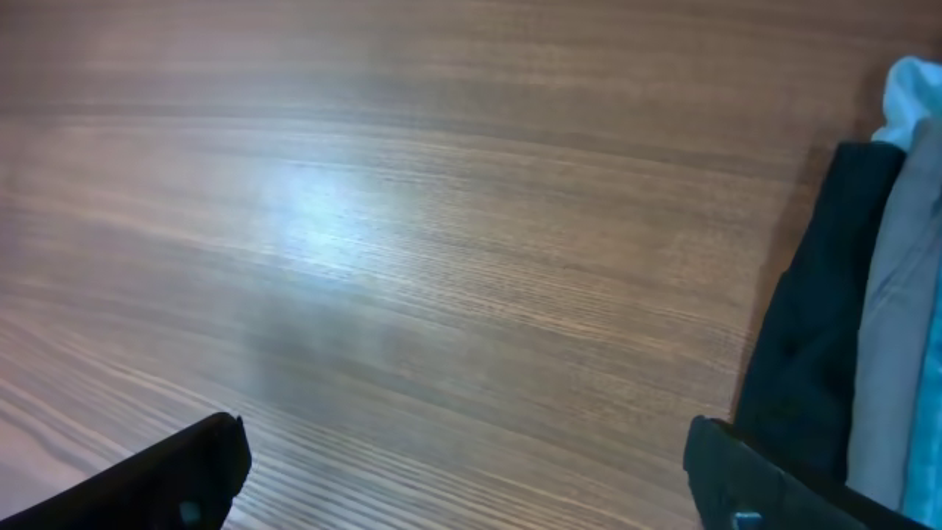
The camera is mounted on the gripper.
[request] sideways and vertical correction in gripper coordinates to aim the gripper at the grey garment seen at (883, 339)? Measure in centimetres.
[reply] right: 25.0 centimetres, then down: 8.9 centimetres
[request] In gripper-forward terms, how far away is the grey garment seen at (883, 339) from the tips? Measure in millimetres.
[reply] roughly 170 millimetres
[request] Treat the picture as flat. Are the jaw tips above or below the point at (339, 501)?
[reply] above
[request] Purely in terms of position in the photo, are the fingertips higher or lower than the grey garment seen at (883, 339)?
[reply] lower
